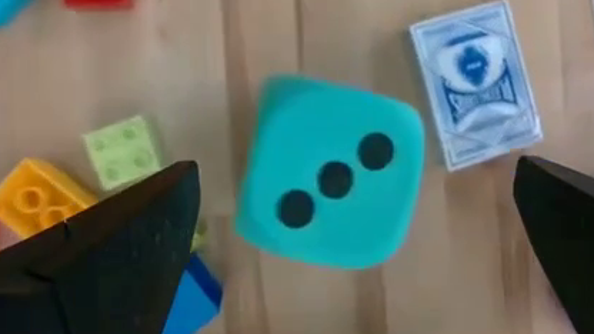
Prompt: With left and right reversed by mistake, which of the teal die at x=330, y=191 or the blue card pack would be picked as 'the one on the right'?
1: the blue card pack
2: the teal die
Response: 2

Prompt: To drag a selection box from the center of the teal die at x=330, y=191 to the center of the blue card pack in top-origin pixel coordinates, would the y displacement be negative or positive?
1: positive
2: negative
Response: 2

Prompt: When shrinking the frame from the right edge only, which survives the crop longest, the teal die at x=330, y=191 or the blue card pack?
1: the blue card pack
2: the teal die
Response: 2

